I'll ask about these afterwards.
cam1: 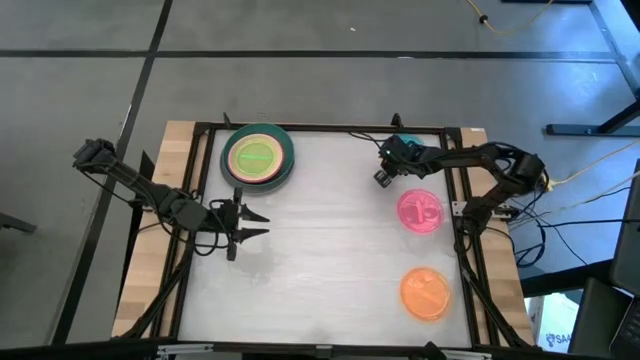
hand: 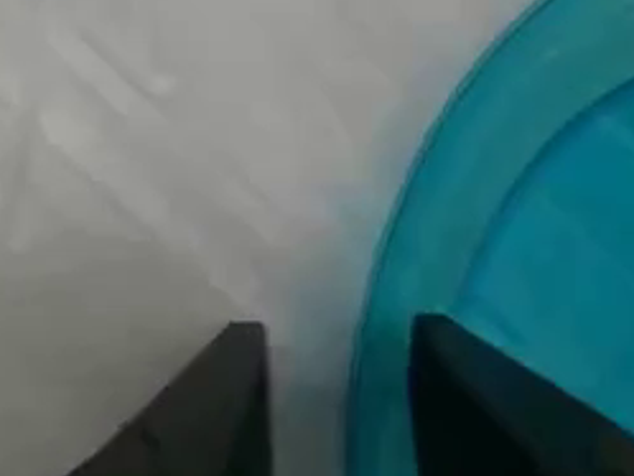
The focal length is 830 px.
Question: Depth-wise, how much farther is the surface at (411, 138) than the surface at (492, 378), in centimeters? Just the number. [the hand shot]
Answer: 3.5

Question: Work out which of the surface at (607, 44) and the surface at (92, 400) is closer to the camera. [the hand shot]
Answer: surface at (92, 400)

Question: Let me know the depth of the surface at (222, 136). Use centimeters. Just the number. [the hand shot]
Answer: 11.5

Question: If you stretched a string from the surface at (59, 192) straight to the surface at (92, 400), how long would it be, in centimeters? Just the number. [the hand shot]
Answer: 2.8

